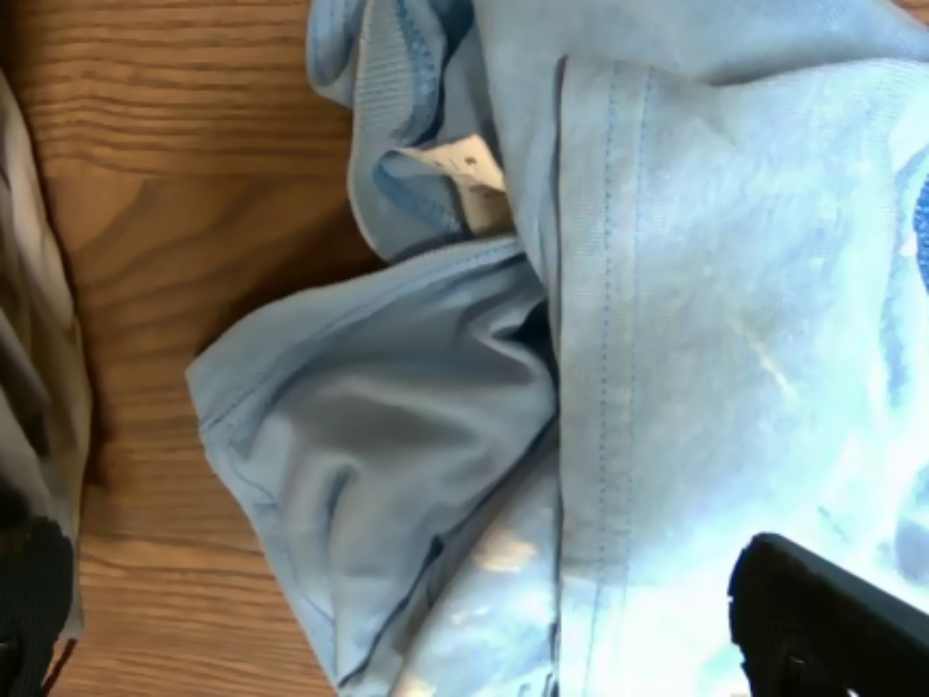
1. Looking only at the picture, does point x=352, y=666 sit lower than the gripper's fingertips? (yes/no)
Yes.
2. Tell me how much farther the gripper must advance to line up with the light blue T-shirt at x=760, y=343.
2.9 inches.
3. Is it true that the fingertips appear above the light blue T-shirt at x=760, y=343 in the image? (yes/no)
No.
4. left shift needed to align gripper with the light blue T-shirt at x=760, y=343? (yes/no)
No.
